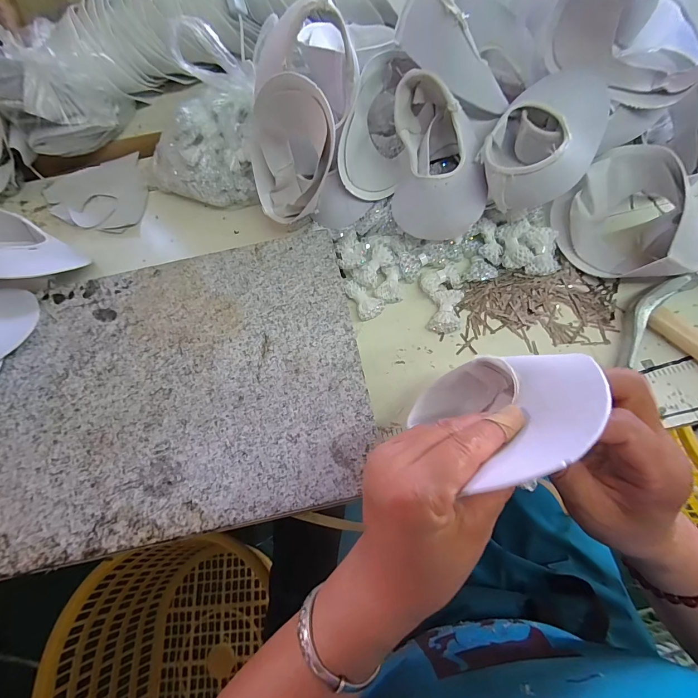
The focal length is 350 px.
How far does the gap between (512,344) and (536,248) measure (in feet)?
0.378

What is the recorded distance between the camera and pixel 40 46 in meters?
0.447

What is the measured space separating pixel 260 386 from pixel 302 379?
1.67 inches

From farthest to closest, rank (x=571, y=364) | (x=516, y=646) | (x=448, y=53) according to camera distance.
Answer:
(x=448, y=53) > (x=516, y=646) > (x=571, y=364)

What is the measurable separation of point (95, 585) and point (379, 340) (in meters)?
0.809

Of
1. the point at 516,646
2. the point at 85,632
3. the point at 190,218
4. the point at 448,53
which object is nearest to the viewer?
the point at 516,646

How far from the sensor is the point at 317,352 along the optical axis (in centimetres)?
36.3

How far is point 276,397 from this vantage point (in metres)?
0.348

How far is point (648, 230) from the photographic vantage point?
1.324 ft

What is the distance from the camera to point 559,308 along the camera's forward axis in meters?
0.387

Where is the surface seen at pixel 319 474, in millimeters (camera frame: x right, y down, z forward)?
(-26, 112, 316)

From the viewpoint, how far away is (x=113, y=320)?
0.396m

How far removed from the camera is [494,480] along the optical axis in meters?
0.170

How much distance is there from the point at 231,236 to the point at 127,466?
29.6 cm

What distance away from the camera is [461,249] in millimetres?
419

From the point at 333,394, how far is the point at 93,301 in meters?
0.306

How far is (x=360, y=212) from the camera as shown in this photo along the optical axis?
428 millimetres

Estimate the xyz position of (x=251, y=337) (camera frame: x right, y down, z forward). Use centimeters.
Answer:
(-10.4, -1.2, 37.6)

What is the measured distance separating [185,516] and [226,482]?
4.3 centimetres

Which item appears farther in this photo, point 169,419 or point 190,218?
point 190,218

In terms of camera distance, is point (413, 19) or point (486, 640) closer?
point (486, 640)

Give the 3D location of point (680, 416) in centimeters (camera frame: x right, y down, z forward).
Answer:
(31.6, 6.5, 33.6)

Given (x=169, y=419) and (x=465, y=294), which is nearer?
(x=169, y=419)
